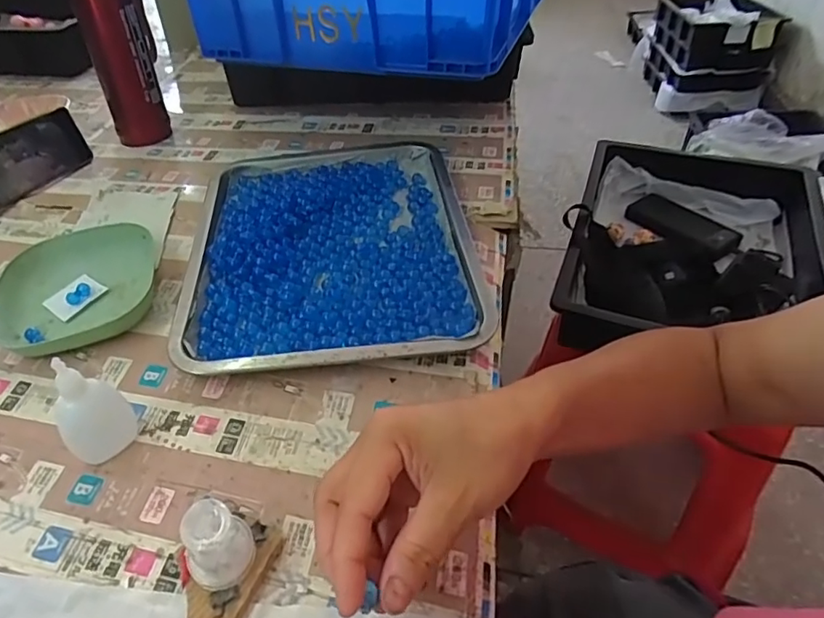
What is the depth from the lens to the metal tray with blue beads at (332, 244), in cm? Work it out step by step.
Opposite edges: (168, 337), (496, 304)
True span parallel to the image plane ≈ 32.6 cm
Span in the image = √((496 − 168)² + (337 − 304)²) = 330 px
Focal length ≈ 540 px
Distance from the camera = focal length × true span ÷ span in the image = 540 × 32.6 ÷ 330 = 53.3 cm
